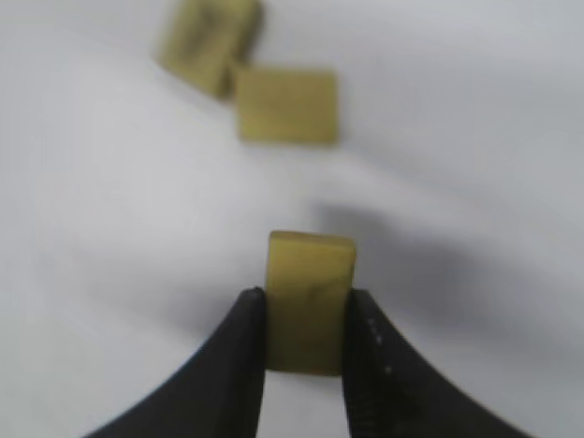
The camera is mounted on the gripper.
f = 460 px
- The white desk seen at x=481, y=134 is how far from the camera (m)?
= 0.162
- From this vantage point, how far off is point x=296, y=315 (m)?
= 0.114
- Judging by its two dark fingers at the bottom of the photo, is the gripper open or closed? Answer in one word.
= Closed
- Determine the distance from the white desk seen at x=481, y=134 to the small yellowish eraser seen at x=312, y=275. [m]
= 0.090
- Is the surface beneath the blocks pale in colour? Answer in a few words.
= Yes, it is pale.
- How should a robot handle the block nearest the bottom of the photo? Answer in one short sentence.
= Grip it gently by its opposite sides so it doesn't slip.
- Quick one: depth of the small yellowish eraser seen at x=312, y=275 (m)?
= 0.113
